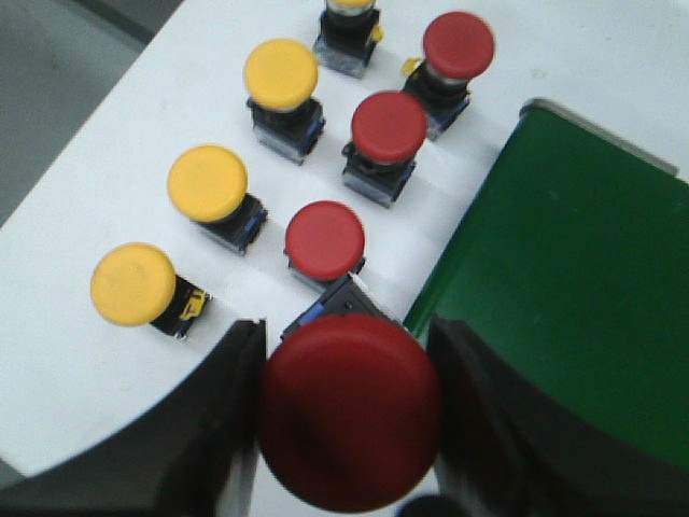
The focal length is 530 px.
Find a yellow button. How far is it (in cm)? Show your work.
Location: (132, 280)
Endpoints: (103, 315), (163, 254)
Size in pixels = sqrt((163 - 103)**2 + (315 - 254)**2) = 86 px
Actual size ~ 3.8 cm
Distance from the camera = focal length * actual size / size in pixels = 530 * 3.8 / 86 = 23.4 cm
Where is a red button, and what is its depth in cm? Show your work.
Location: (350, 403)
Endpoints: (258, 412), (440, 412)
Size in pixels = 440 - 258 = 182 px
Actual size ~ 3.7 cm
Distance from the camera = focal length * actual size / size in pixels = 530 * 3.7 / 182 = 10.8 cm
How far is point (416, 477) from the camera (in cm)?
10.5
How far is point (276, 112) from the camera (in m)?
0.284
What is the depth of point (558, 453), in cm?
6.9
